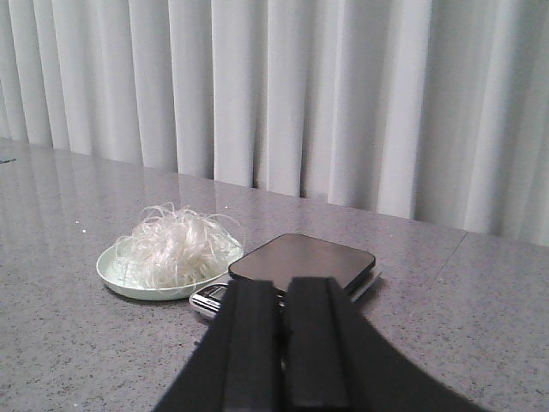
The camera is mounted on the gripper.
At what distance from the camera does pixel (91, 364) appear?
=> 15.1 in
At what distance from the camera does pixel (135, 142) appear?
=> 46.4 in
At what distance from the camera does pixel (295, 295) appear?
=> 3.9 in
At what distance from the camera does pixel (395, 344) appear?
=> 16.2 in
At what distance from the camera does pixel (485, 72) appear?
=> 25.9 in
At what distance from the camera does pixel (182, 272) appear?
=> 19.0 in
